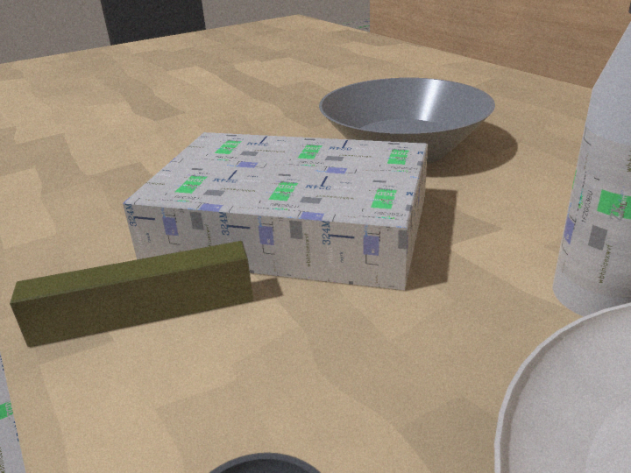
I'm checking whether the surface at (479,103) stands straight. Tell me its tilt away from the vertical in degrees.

Around 39 degrees.

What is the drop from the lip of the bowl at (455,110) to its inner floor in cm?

Around 2.7 cm.

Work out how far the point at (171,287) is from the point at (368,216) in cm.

Around 9.8 cm.

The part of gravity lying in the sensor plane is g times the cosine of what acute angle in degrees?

Around 31 degrees.

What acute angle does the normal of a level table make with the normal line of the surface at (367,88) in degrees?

Around 52 degrees.

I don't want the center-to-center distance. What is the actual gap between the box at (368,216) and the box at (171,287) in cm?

Around 0.8 cm.

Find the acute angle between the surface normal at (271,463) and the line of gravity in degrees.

Around 80 degrees.

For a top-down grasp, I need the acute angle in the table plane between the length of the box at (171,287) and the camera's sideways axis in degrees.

Around 15 degrees.

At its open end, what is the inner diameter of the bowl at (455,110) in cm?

Around 12.3 cm.

